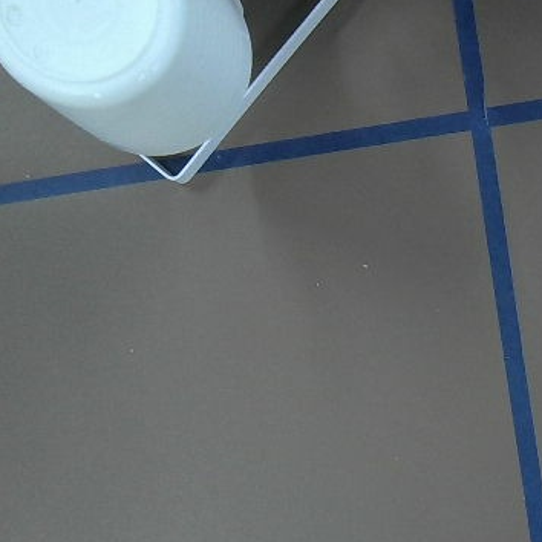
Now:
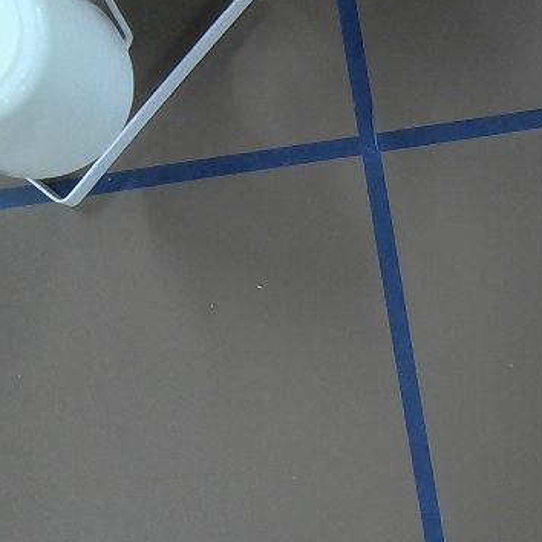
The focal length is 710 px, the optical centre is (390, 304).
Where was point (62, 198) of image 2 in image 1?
[173, 175]
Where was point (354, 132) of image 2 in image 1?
[463, 107]
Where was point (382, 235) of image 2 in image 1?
[490, 213]
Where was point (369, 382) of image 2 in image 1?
[474, 364]
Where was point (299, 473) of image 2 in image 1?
[401, 454]
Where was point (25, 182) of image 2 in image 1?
[138, 160]
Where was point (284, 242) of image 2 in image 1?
[390, 220]
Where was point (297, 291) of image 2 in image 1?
[403, 270]
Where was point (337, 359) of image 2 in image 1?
[442, 340]
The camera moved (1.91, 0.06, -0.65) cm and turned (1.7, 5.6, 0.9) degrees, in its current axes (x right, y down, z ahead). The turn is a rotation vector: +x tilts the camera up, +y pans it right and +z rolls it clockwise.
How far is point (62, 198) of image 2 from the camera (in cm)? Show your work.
Match in image 1: (173, 175)
Lens distortion: small
With the camera's turn undone = (173, 175) rotated by (-1.7, -5.6, -0.9) degrees = (94, 197)
Shift in x = 94 - 62 = 32 px
Pixels from centre = 94 - 390 = -296 px
Depth = (focal length * move right - pixels from centre * move ahead) / shift = (710 * 1.91 - (-296) * (-0.65)) / 32 = (1356.1 - 192.4) / 32 = 1163.7 / 32 = 36.4 cm
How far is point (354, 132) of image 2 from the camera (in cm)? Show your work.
Match in image 1: (463, 107)
Lens distortion: small
With the camera's turn undone = (463, 107) rotated by (-1.7, -5.6, -0.9) degrees = (390, 130)
Shift in x = 390 - 354 = 36 px
Pixels from centre = 390 - 390 = 0 px
Depth = (focal length * move right - pixels from centre * move ahead) / shift = (710 * 1.91 - 0 * (-0.65)) / 36 = (1356.1 - 0) / 36 = 1356.1 / 36 = 37.7 cm
